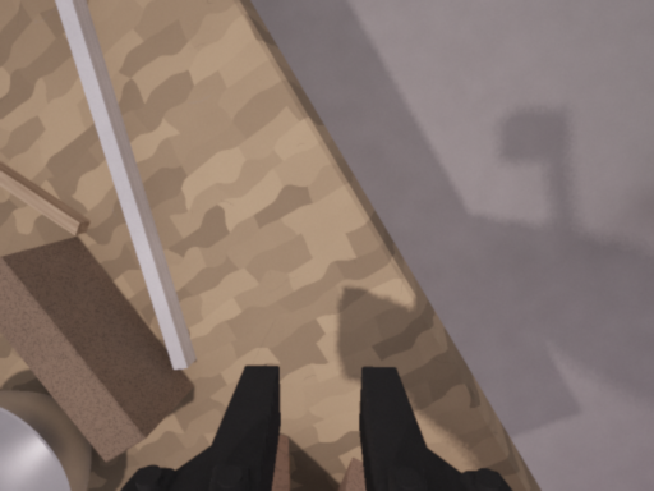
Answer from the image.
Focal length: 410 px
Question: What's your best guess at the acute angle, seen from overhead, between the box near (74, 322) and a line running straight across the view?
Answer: 53°.

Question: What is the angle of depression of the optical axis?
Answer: 71°.

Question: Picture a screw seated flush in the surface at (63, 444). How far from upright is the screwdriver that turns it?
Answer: 73°.

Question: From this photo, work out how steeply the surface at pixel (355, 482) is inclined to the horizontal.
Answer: 90°.

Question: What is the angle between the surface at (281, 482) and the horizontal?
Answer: 90°.

